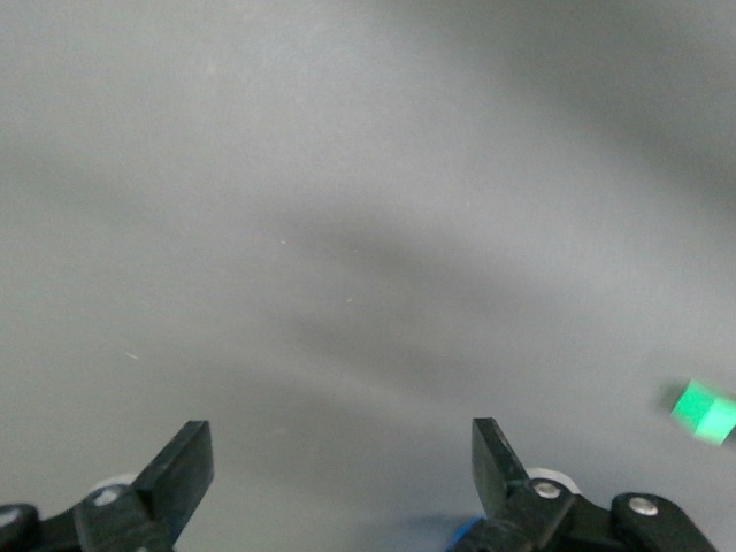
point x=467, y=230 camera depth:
394 millimetres.
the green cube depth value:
449 millimetres.
